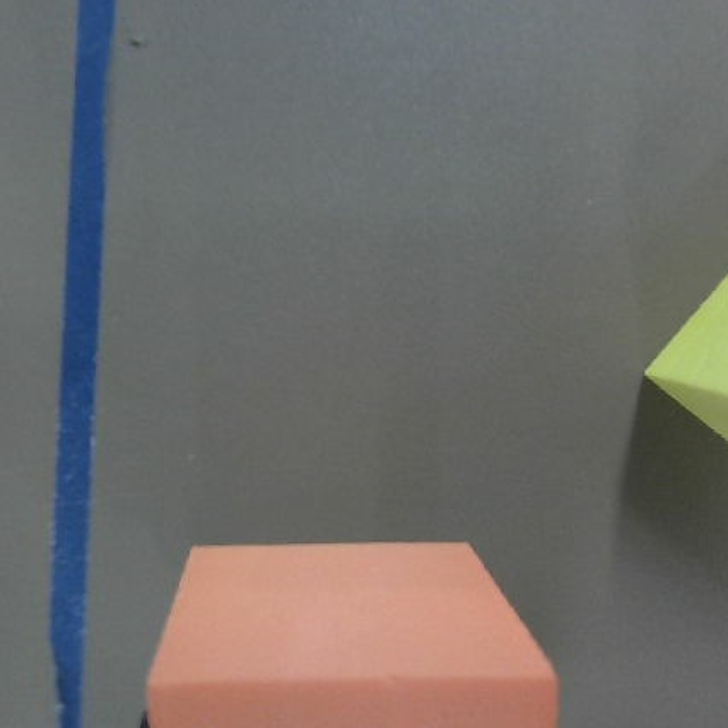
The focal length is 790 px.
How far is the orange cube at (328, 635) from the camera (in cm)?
11.8
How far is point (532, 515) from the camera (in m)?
0.207
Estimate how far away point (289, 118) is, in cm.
20.8
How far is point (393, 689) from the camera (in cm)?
10.7
